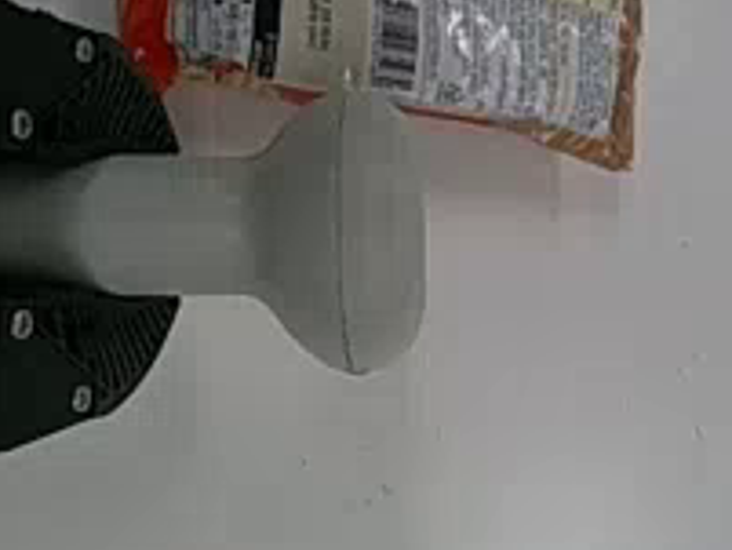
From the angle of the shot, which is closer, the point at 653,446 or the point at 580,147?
the point at 580,147

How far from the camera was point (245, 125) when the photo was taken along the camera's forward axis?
0.962ft

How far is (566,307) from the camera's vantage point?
1.132 ft

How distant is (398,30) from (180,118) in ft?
0.28

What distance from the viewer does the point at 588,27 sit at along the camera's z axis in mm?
299

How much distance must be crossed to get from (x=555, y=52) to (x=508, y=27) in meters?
0.02

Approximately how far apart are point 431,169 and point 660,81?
14.5cm

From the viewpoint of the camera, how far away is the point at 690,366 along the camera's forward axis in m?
0.37

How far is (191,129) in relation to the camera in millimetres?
286

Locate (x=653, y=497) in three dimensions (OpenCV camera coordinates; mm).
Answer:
(130, 100, 355)

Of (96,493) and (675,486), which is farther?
(675,486)

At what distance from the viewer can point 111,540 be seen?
26.4 cm

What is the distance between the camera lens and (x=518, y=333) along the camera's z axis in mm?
334

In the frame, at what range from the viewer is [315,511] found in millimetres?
291

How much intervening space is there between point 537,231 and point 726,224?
12.0cm

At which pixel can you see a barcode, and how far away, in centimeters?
(395, 38), 26.7 centimeters

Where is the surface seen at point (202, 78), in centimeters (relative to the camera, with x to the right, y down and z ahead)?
(-5.3, -6.5, 26.0)
